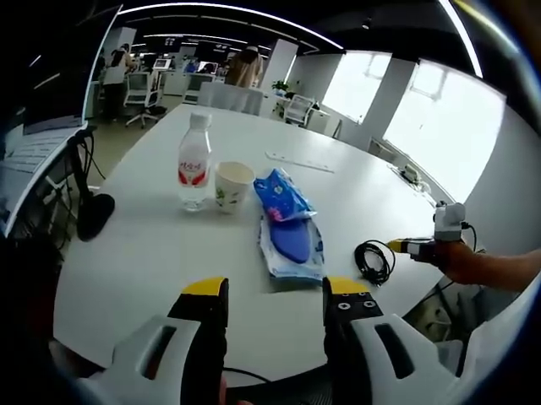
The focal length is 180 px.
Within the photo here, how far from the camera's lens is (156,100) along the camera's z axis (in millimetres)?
2089

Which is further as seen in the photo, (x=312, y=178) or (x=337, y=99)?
(x=337, y=99)

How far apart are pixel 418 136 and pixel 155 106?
4344 millimetres

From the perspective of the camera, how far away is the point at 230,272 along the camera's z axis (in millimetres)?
242

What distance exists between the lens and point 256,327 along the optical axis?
0.188 meters

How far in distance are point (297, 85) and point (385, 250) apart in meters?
6.123

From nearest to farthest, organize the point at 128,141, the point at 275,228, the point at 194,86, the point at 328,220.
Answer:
the point at 275,228 → the point at 328,220 → the point at 128,141 → the point at 194,86

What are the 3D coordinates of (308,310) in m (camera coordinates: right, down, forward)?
(0.050, 0.165, 0.229)

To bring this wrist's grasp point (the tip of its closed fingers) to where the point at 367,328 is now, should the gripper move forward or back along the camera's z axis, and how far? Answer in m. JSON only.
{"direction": "back", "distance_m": 0.070}

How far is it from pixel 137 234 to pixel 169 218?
2.71 inches

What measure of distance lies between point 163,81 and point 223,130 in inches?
196.33

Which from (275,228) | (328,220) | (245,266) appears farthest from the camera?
(328,220)

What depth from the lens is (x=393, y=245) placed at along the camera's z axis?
0.323m

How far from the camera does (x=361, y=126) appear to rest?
2949mm

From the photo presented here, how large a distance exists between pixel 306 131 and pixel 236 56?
205.3cm

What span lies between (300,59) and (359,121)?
14.107 feet

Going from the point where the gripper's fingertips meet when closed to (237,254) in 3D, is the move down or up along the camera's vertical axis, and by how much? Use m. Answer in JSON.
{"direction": "down", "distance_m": 0.035}

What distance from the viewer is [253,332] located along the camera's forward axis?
0.597ft

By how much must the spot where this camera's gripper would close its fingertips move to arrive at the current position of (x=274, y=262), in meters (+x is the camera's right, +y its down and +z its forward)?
(0.000, 0.048, 0.148)

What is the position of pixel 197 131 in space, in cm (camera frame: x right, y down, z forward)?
(-11.3, -10.0, 22.5)

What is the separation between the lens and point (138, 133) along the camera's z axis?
1828 mm

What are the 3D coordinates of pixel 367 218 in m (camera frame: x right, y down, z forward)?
(0.280, 0.055, 0.496)

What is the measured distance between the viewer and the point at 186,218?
286 millimetres

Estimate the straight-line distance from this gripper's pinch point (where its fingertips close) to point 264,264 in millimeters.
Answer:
158

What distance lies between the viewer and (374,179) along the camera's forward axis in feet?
2.802

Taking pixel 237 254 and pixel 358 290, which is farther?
pixel 237 254
